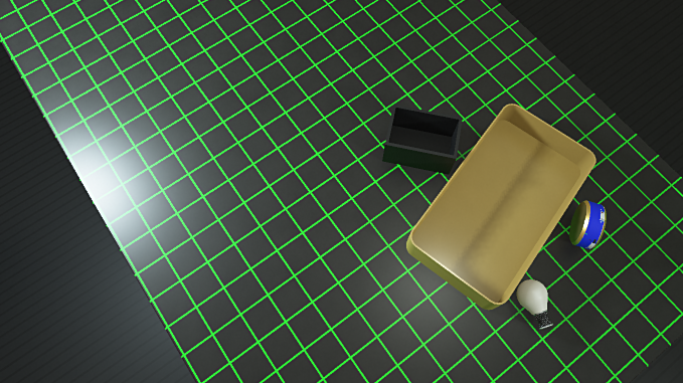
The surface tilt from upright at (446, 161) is 2°.
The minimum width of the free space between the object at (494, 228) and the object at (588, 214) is 1.9 cm.
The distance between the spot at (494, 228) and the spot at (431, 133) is 22.8 cm.
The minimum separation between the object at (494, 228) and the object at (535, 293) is 0.9 cm.
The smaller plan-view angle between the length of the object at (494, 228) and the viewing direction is 39°.
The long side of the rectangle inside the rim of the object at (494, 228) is 34.8 cm.
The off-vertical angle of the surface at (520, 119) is 0°.
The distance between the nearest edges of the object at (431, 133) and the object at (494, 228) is 1.2 cm.
